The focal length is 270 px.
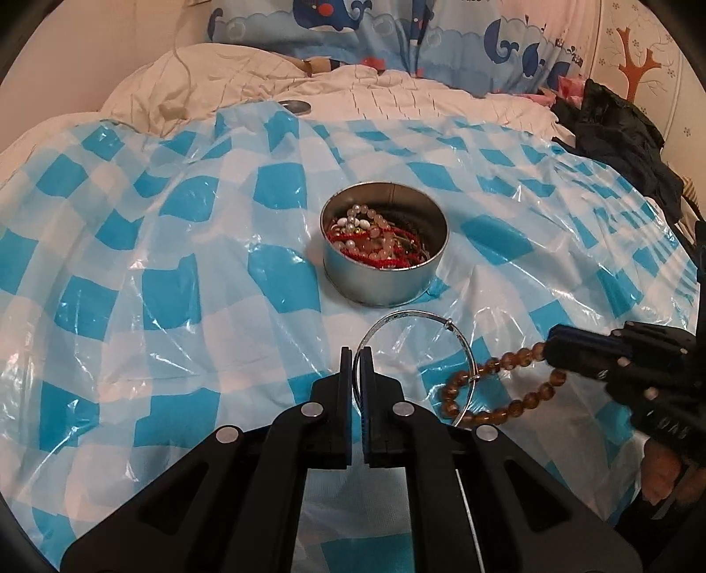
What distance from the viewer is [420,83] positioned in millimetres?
727

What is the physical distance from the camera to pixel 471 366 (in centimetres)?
16.7

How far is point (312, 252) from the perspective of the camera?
0.753ft

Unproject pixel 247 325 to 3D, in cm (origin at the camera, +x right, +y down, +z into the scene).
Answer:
(-6.6, 2.5, 16.4)

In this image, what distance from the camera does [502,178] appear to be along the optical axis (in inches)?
13.26

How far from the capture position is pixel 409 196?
22.9cm

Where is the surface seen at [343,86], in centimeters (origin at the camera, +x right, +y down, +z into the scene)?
(-2.1, -58.0, 62.9)

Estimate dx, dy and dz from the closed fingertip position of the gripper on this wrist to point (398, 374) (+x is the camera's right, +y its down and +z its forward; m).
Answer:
(0.032, 0.024, 0.041)

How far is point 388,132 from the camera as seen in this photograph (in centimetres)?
45.1

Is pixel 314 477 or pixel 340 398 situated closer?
pixel 340 398

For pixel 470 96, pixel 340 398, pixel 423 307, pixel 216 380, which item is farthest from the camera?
pixel 470 96

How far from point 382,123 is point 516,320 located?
1.533ft

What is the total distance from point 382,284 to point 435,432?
0.129m

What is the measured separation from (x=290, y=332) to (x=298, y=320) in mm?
12

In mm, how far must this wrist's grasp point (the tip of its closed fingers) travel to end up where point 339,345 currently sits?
51

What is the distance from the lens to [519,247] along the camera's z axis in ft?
0.737

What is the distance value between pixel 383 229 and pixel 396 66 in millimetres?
946

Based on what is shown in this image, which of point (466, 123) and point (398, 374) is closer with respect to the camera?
point (398, 374)

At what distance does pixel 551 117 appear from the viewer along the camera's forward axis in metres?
0.696

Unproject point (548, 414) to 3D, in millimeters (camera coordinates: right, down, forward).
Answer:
(139, 90, 139)

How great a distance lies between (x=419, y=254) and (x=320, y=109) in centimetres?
53.2

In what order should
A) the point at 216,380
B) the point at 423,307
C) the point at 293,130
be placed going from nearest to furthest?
1. the point at 216,380
2. the point at 423,307
3. the point at 293,130

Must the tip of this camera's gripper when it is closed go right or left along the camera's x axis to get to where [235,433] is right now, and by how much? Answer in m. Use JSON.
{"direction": "left", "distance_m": 0.033}

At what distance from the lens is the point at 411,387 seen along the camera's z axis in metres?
0.165

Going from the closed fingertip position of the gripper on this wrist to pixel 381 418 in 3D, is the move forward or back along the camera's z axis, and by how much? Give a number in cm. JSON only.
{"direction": "back", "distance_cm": 5.3}

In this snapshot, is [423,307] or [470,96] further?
[470,96]

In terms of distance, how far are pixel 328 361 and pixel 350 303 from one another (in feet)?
0.174
